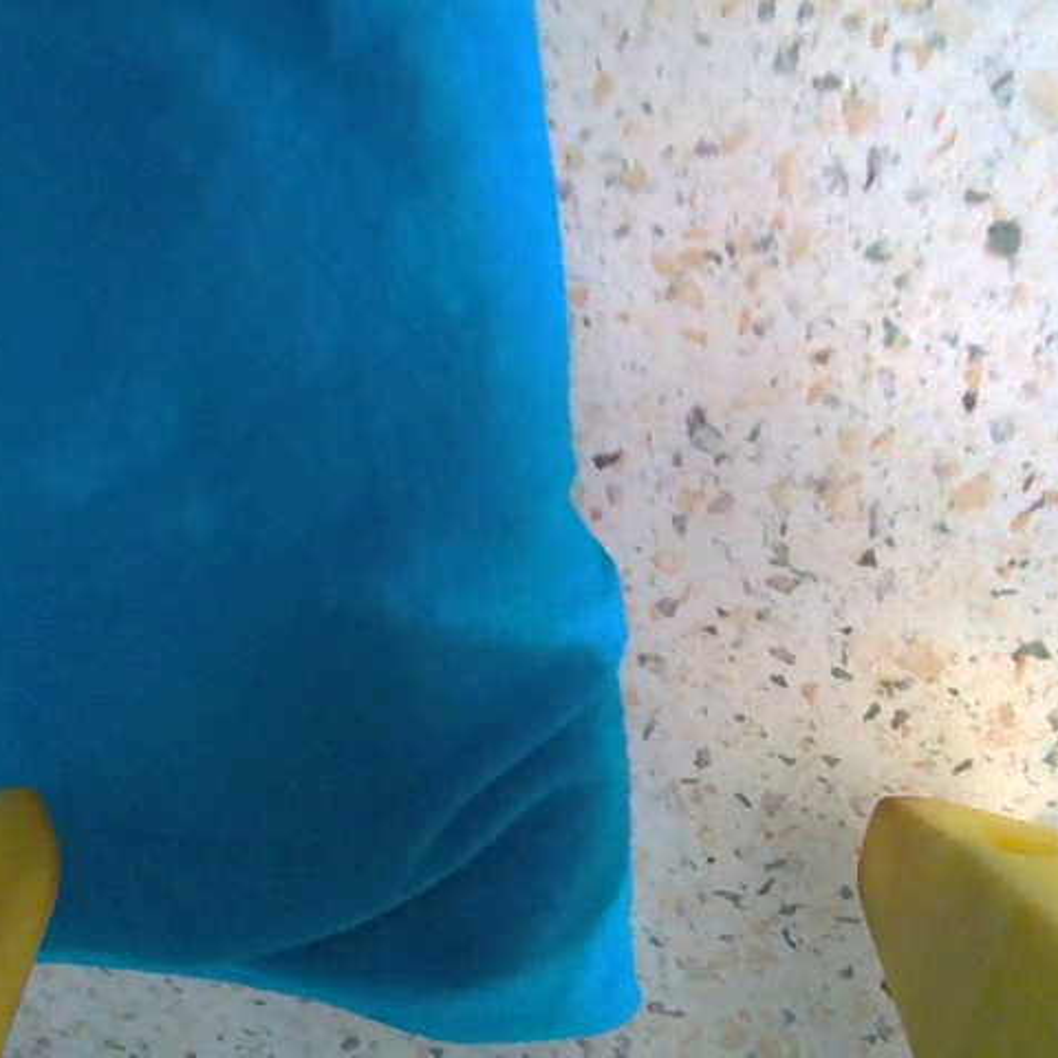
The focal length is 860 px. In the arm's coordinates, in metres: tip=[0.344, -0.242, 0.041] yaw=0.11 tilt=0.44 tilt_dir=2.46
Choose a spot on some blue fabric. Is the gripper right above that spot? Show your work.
Blue fabric: at (157, 463)
Where the gripper would land: (475, 812)
Offset right in the image ≈ -0.040 m
Offset up in the image ≈ 0.040 m
Image right, in the arm's axes = (cos(yaw), sin(yaw)) = (cos(0.11), sin(0.11)) = (0.994, 0.110)
Image up, in the arm's axes = (-sin(yaw), cos(yaw)) = (-0.110, 0.994)
Move = offset right × image right + offset up × image up = -0.040 × (0.994, 0.110) + 0.040 × (-0.110, 0.994) = (-0.044, 0.035) m
Target = tip + move = (0.344, -0.242) + (-0.044, 0.035) = (0.300, -0.207) m
Distance to move = √((-0.044)² + 0.035²) = 0.056 m
Lined up (within 0.02 m)? 0.056 ≥ 0.02, so no
